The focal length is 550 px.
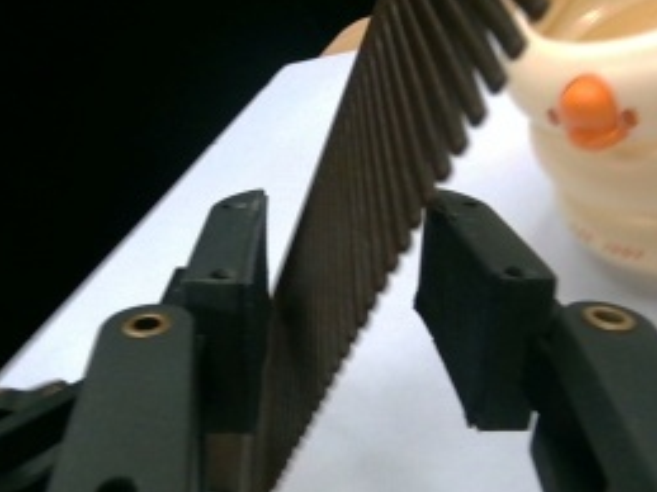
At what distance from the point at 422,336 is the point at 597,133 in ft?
0.399

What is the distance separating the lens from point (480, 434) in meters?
0.206

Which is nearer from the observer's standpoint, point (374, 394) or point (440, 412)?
point (440, 412)

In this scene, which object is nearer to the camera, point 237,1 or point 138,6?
point 138,6

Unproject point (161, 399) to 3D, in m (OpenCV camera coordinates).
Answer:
(-0.018, 0.017, 0.060)

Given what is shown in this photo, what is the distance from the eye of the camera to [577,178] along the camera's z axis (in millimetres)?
192

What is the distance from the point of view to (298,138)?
18.01 inches

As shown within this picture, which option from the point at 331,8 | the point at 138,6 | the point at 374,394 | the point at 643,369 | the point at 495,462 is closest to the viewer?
the point at 643,369

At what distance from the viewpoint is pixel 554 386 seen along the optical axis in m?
0.078

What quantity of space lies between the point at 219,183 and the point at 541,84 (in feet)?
1.143

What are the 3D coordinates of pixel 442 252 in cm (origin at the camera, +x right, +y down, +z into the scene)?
(2.0, 0.1, 9.9)

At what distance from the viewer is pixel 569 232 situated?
0.247 meters

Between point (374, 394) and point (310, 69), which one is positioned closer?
point (374, 394)

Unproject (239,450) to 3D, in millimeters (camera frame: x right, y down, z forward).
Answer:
(-22, 51, 138)

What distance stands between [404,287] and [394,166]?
210 millimetres

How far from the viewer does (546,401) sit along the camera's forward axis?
7.9 centimetres

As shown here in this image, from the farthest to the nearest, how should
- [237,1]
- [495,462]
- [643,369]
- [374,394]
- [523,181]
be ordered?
[237,1] → [523,181] → [374,394] → [495,462] → [643,369]

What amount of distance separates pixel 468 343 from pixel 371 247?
0.024 meters

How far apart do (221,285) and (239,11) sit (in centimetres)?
128.0

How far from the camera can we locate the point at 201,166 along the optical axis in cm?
52.9

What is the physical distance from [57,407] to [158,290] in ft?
1.156

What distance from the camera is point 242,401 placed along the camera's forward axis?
84 mm

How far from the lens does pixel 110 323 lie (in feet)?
0.239
